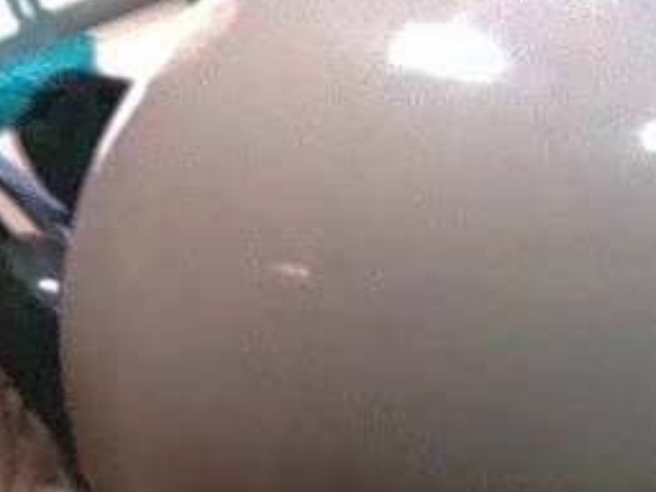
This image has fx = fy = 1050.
[request] I'd like the distance from the camera to point 157,80. Report lengths in centimeters.
[reply] Approximately 6.4 centimeters.
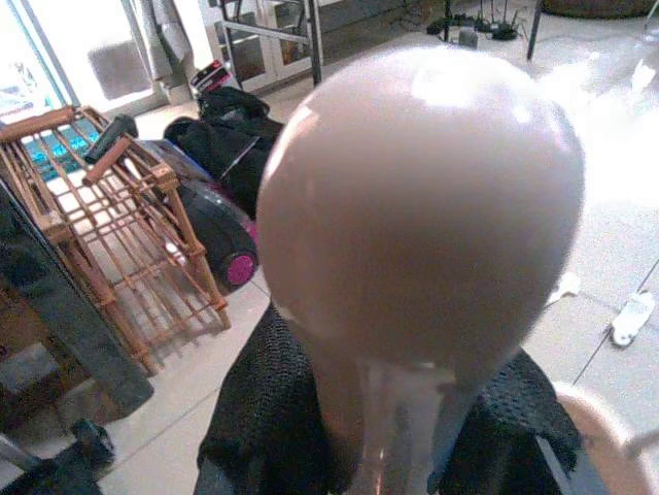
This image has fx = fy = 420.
[request] I'd like the distance from the camera to point 171,327. Report lengths in centimeters.
[reply] Approximately 105.7 centimeters.
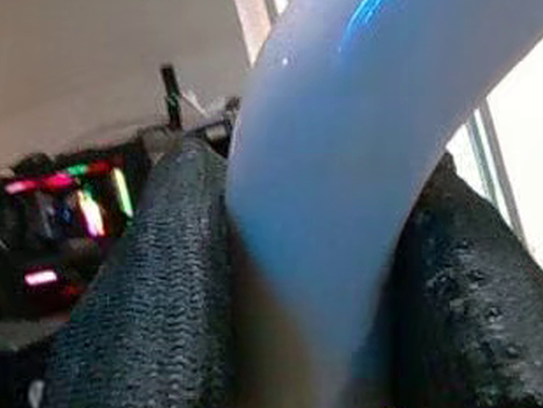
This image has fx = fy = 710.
[request] I'd like the distance from the camera to point 429,34. Report lengths in centimeters.
[reply] Approximately 6.5 centimeters.
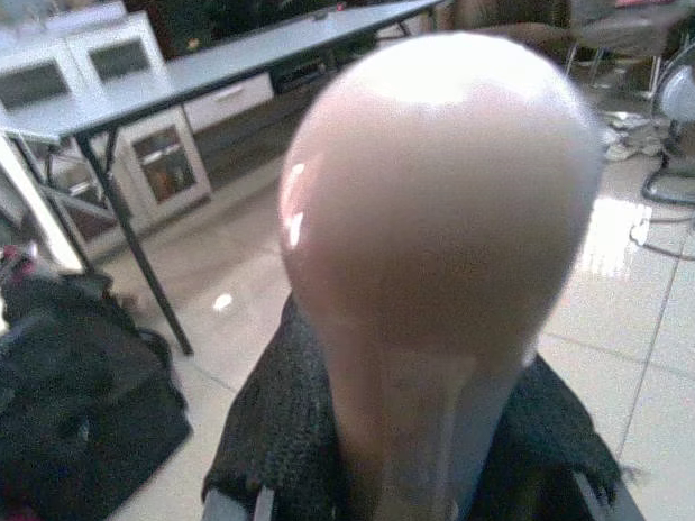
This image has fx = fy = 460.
[request] I'd like the distance from the camera to point 92,163. Report lengths in centimeters.
[reply] Approximately 97.9 centimeters.
